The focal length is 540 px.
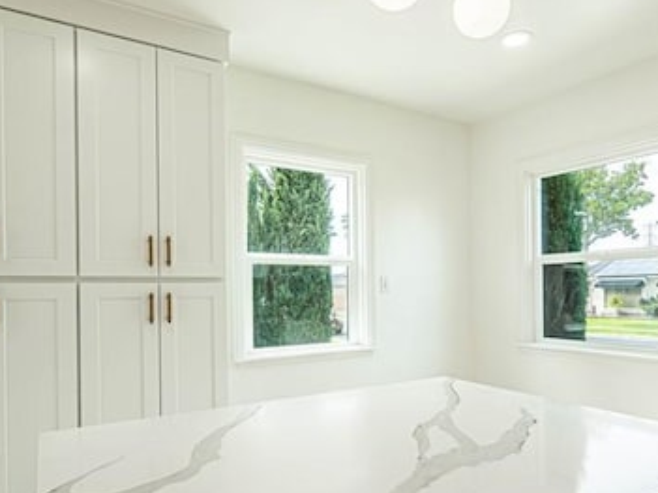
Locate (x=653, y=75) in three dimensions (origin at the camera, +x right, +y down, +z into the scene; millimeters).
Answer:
(1814, -941, 2949)

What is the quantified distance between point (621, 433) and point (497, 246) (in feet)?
9.49

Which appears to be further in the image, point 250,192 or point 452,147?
point 452,147

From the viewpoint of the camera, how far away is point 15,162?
91.7 inches

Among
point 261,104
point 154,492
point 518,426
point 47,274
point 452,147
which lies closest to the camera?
point 154,492

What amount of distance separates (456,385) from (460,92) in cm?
237

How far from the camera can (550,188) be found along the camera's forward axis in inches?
144

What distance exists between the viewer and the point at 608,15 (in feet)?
8.22

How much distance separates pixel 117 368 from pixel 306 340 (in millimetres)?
1286

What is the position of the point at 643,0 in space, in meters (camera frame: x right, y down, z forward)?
(1.40, -1.08, 2.38)

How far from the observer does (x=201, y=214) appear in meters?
2.73

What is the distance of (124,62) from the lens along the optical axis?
259cm

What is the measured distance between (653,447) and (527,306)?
274cm

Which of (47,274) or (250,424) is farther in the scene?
(47,274)

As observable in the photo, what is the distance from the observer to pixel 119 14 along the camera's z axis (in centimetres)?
258

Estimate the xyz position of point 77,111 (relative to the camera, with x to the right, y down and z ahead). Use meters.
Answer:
(-1.07, -0.57, 2.47)

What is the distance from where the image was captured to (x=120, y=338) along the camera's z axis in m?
2.48

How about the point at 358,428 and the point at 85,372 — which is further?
the point at 85,372

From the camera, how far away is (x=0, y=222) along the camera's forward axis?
228cm

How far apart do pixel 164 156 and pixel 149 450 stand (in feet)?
5.85

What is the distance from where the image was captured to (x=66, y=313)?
7.76 ft

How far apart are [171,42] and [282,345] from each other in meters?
1.76

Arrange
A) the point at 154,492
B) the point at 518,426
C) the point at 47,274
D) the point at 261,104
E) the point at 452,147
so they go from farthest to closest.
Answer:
1. the point at 452,147
2. the point at 261,104
3. the point at 47,274
4. the point at 518,426
5. the point at 154,492
